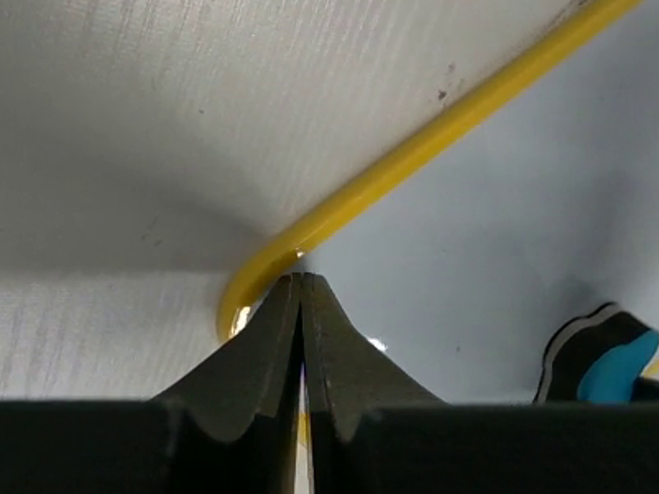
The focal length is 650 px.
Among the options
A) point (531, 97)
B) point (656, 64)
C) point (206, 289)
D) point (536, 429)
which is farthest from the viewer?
point (656, 64)

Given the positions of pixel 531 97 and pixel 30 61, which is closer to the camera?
pixel 30 61

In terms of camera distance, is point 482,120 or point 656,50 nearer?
point 482,120

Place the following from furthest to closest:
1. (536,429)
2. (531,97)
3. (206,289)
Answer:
(531,97) → (206,289) → (536,429)

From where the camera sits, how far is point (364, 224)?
0.16 meters

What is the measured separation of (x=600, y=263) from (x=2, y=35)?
201 millimetres

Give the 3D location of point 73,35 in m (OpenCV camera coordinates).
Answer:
(-0.042, -0.034, 0.101)

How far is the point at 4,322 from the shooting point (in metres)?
0.12

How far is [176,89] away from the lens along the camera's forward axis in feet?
0.38

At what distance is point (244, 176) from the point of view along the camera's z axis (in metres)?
0.13

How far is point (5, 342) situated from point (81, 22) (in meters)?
0.06

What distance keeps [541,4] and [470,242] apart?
0.214 feet

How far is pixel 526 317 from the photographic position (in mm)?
221

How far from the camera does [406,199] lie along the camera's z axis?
16.0 cm

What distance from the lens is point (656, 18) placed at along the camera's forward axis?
0.18 metres

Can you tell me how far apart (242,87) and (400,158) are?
0.05 m

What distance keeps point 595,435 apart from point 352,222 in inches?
4.84

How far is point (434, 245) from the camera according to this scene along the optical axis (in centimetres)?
17.5

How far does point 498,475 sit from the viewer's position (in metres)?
0.03

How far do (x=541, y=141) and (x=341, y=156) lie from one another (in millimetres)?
65

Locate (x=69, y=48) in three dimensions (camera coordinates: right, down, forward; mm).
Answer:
(-42, -32, 102)

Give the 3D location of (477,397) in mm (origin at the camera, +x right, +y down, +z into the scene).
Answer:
(52, 53, 231)

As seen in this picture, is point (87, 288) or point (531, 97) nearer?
point (87, 288)
